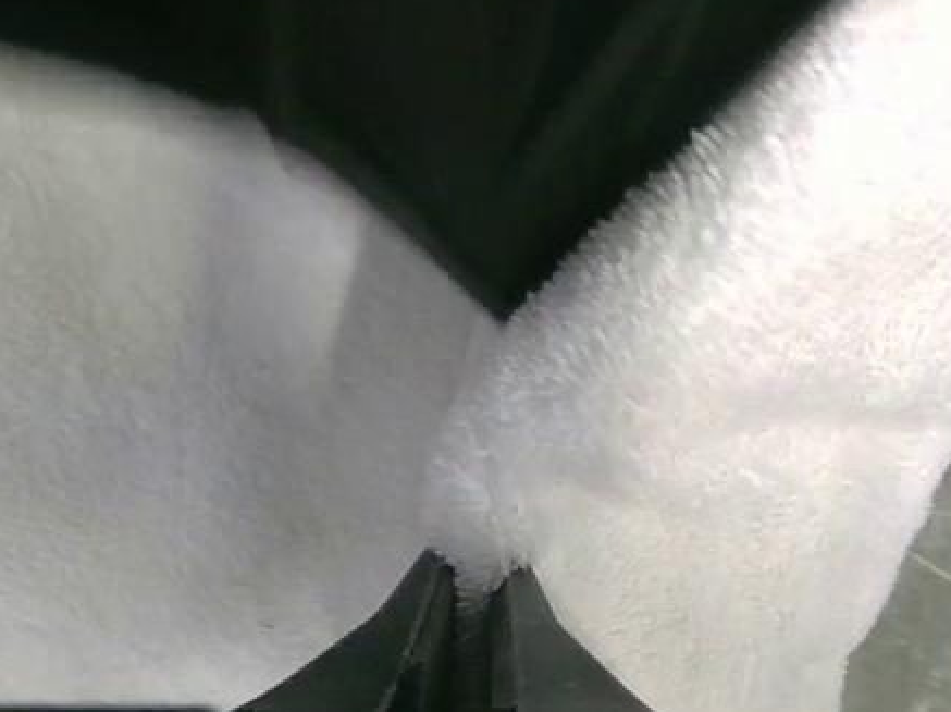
Measured along the approach axis, the fingertips are short of the white terry towel at [708, 432] by 0.029 m.
To reach the white terry towel at [708, 432], the hand has to go right.
